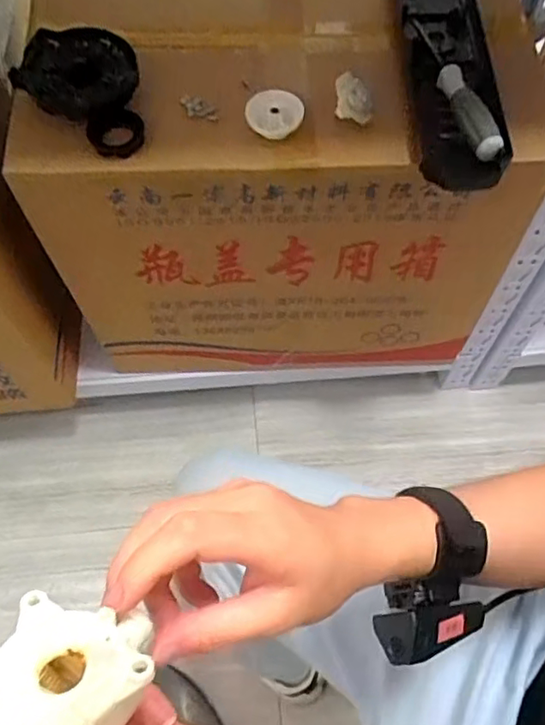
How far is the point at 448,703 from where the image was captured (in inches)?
17.43

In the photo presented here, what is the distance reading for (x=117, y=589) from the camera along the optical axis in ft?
0.754

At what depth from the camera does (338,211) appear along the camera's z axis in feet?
2.281

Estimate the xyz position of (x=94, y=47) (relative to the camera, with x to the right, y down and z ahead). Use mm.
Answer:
(-184, -325, 666)

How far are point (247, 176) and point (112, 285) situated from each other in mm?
284

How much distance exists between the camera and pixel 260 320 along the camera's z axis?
0.915 m

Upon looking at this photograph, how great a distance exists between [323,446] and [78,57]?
72.6 cm

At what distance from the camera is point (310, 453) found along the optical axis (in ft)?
3.703

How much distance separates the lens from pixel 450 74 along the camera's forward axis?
0.643 m

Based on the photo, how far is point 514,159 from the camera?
0.621 meters

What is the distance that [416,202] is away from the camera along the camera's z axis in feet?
2.234

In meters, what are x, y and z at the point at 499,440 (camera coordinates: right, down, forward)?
(0.429, 0.147, 1.117)

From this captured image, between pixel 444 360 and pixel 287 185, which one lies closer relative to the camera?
pixel 287 185

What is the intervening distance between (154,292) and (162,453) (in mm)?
394

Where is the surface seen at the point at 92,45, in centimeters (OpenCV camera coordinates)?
(-18.7, -32.7, 66.8)

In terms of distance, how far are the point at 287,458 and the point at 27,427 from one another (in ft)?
1.686

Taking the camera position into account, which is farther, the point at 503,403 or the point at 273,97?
the point at 503,403

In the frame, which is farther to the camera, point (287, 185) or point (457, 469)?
point (457, 469)

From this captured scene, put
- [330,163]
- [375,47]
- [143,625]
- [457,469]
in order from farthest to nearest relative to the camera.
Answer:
[457,469], [375,47], [330,163], [143,625]

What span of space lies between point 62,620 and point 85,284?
66.8cm

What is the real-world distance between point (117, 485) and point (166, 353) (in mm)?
292

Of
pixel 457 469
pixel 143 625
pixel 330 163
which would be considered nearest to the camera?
pixel 143 625

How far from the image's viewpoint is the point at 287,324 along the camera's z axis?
0.922 meters
